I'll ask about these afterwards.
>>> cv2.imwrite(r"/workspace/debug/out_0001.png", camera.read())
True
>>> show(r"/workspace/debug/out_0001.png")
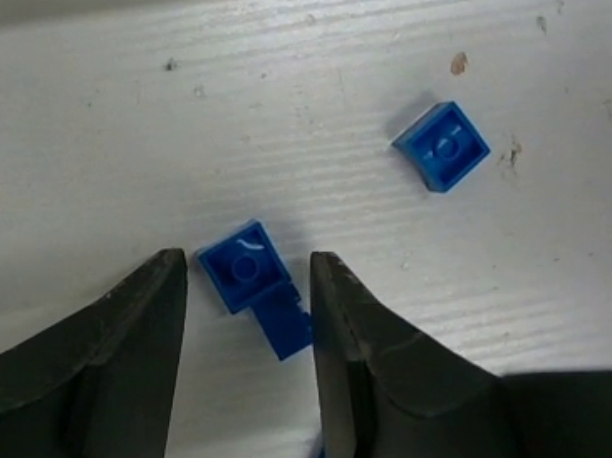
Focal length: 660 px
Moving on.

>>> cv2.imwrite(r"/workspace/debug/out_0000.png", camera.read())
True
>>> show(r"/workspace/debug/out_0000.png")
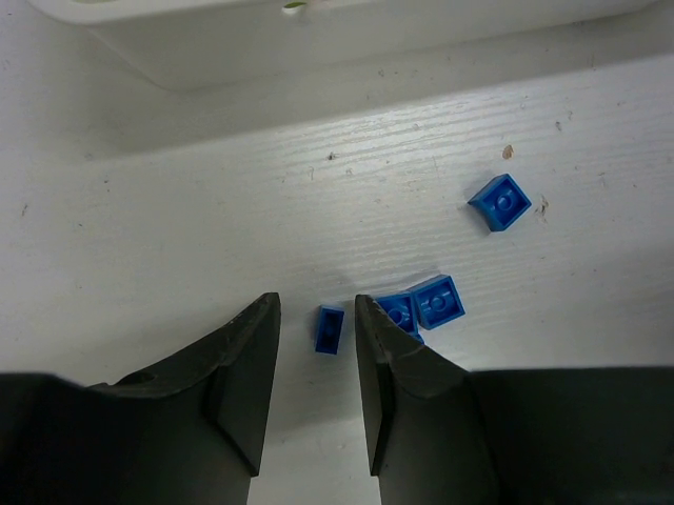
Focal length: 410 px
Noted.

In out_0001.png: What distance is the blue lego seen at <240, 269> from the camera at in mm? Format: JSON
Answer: {"result_mm": 150}
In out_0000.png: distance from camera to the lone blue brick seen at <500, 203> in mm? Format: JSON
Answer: {"result_mm": 155}
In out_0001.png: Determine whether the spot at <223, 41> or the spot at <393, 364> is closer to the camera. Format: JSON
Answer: {"result": "spot at <393, 364>"}
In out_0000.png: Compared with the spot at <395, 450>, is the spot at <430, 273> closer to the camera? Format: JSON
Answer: {"result": false}
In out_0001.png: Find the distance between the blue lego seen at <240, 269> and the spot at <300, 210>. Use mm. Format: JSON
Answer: {"result_mm": 21}
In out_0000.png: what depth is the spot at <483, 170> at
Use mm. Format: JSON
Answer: {"result_mm": 161}
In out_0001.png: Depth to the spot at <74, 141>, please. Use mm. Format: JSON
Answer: {"result_mm": 146}
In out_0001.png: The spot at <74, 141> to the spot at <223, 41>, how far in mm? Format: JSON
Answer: {"result_mm": 41}
